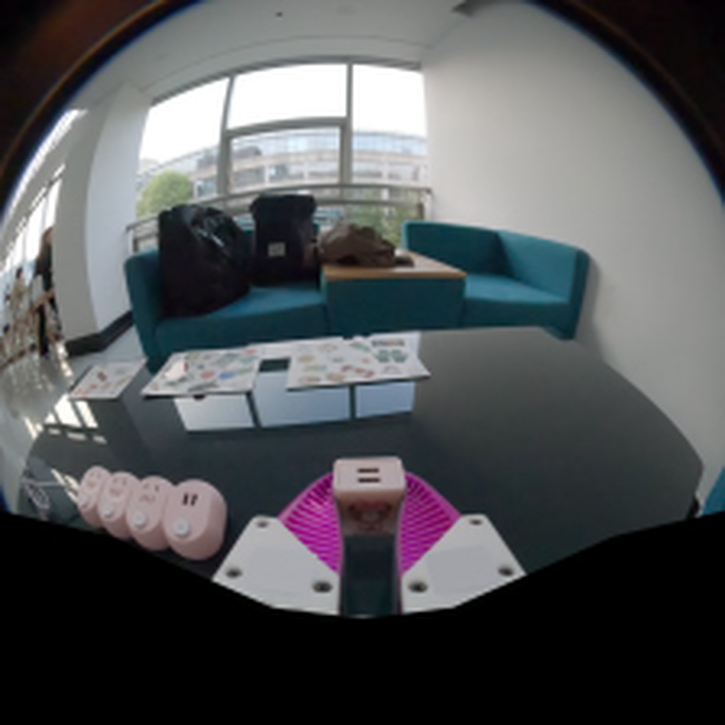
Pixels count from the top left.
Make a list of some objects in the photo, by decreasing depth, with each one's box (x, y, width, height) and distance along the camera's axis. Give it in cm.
teal sofa: [401, 220, 188, 120]; 132.2 cm
black backpack: [249, 194, 71, 91]; 110.6 cm
brown bag: [317, 220, 78, 49]; 87.2 cm
teal sofa: [126, 249, 201, 120]; 82.3 cm
black backpack: [159, 204, 93, 113]; 76.7 cm
sticker sheet: [288, 337, 142, 51]; 44.5 cm
sticker sheet: [142, 346, 120, 52]; 43.0 cm

